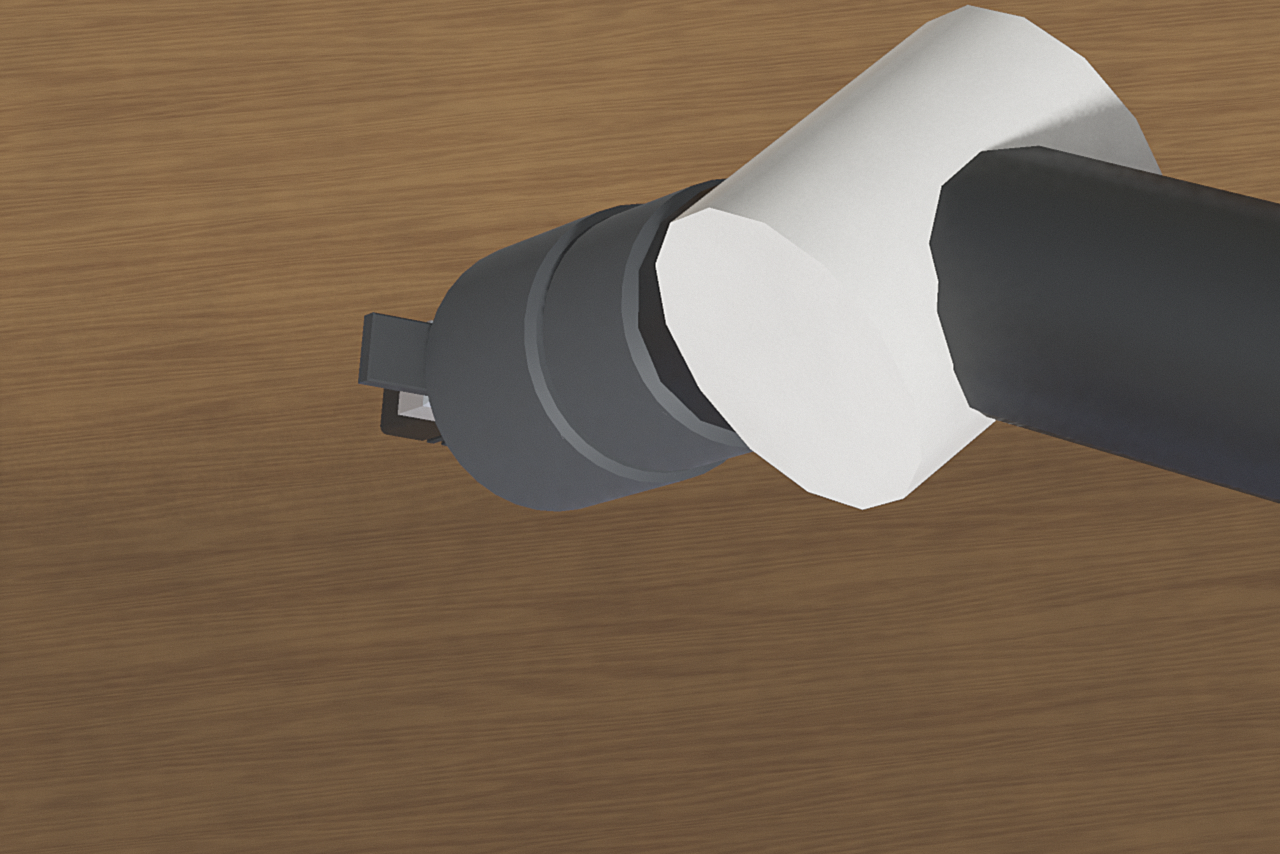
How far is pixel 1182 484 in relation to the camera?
8.471 ft

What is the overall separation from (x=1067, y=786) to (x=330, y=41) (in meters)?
0.611

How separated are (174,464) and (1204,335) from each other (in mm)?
1670

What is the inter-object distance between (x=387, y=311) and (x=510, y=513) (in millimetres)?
147

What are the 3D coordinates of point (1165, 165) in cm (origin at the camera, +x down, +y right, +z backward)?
(-13.8, 27.7, -271.9)

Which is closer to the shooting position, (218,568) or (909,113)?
(909,113)

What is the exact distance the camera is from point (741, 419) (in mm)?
1042

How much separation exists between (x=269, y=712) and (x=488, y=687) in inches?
4.19

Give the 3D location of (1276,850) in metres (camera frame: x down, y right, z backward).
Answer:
(0.201, 0.302, -2.441)

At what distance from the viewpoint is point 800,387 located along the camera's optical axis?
1018 millimetres

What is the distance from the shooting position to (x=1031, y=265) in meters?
0.977

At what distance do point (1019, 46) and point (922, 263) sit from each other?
0.057 m

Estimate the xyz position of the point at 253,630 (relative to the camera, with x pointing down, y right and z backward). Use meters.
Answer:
(0.099, -0.189, -2.515)

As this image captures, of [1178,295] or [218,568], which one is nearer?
[1178,295]

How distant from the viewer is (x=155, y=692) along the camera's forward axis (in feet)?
8.169

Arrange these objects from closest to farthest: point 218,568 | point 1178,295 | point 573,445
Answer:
point 1178,295
point 573,445
point 218,568

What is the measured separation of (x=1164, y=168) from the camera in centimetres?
271.8

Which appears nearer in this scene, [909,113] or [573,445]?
[909,113]

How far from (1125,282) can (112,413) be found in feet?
5.507

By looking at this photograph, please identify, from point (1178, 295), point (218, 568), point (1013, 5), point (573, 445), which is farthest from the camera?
point (1013, 5)

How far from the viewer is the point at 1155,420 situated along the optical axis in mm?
958

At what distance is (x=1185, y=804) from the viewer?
8.062 ft

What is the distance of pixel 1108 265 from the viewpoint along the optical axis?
965 mm
